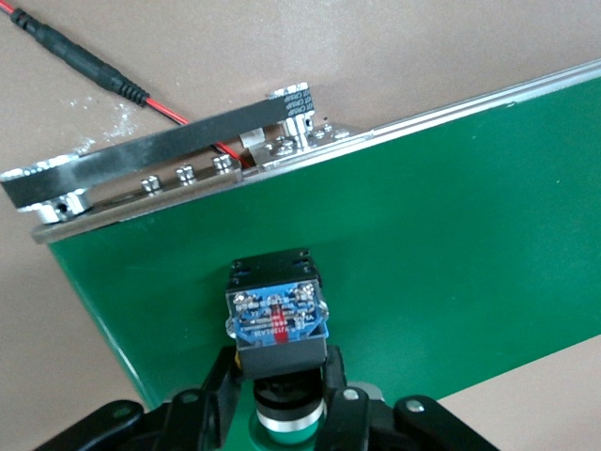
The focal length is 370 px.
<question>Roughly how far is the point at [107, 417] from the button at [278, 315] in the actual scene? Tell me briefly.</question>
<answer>The estimated distance from the button at [278, 315] to the point at [107, 417] is 0.059 m.</answer>
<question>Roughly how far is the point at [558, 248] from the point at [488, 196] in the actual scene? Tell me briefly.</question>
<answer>The estimated distance from the point at [488, 196] to the point at [558, 248] is 0.055 m.</answer>
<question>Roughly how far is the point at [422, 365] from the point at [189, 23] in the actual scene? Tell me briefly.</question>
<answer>The estimated distance from the point at [189, 23] to the point at [422, 365] is 0.208 m.</answer>
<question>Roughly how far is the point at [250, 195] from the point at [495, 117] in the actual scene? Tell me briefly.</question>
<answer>The estimated distance from the point at [495, 117] to the point at [250, 195] is 0.108 m.</answer>
